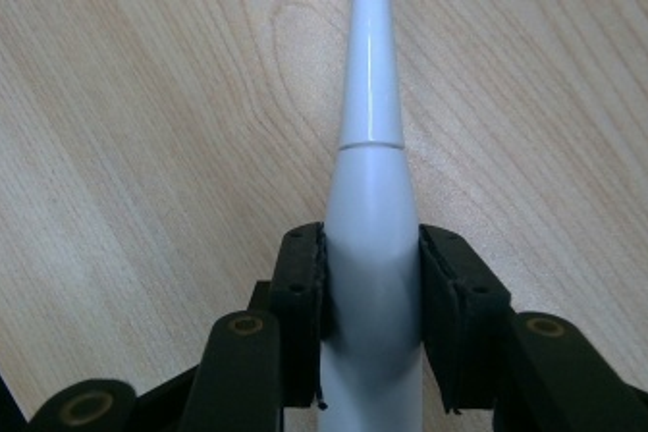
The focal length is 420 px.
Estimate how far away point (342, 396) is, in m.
0.087
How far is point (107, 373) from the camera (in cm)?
12.0
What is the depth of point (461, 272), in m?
0.077
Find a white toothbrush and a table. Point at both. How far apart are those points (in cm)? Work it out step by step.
White toothbrush: pixel (369, 240), depth ≈ 8.7 cm
Table: pixel (120, 145), depth ≈ 12.0 cm
Offset across the image ≈ 7.3 cm
Depth offset = 12.0 − 8.7 = 3.3 cm
Distance = √(offset across the image² + depth offset²) = √(7.3² + 3.3²) = 8.0 cm
